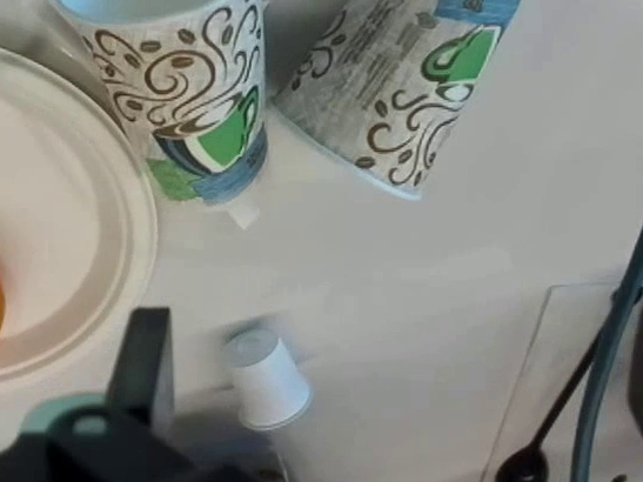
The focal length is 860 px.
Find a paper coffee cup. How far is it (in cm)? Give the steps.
Position in the image: (379, 91)
Edge pixels: (346, 6), (475, 88)
Span in the image = sqrt((475 - 346)^2 + (88 - 6)^2) = 153 px
Actual span: about 6.9 cm
Distance = focal length * actual span / span in the image = 860 * 6.9 / 153 = 38.8 cm
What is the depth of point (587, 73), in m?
0.480
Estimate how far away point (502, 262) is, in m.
0.549
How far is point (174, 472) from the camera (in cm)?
10.1
